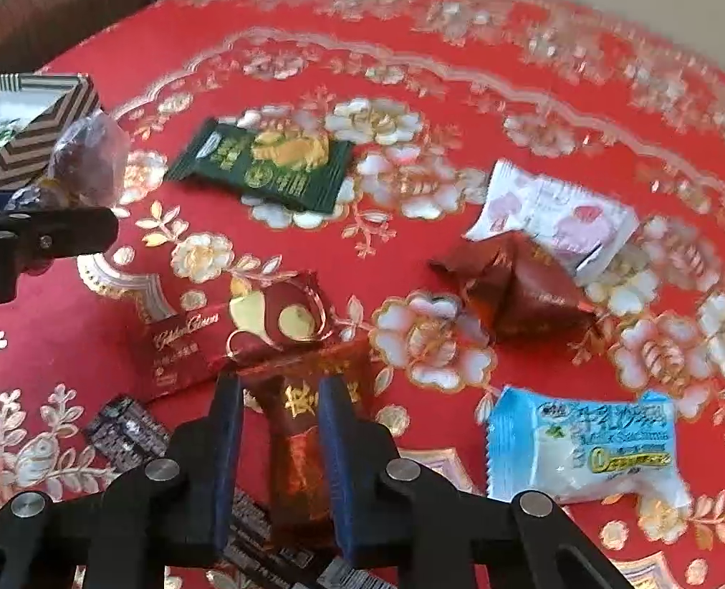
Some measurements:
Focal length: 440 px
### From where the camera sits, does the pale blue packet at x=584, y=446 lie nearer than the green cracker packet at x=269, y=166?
yep

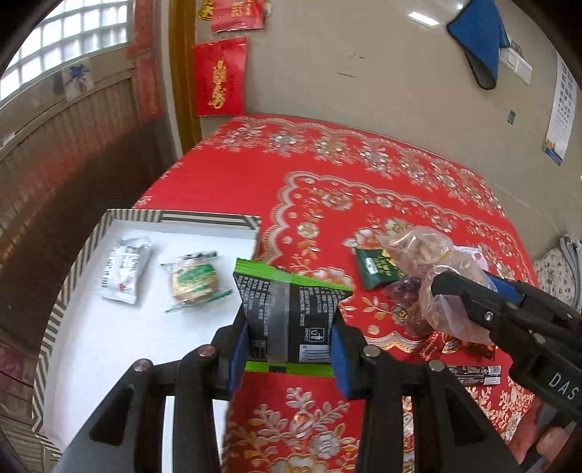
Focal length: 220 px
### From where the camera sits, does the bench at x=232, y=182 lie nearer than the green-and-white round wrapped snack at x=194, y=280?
nope

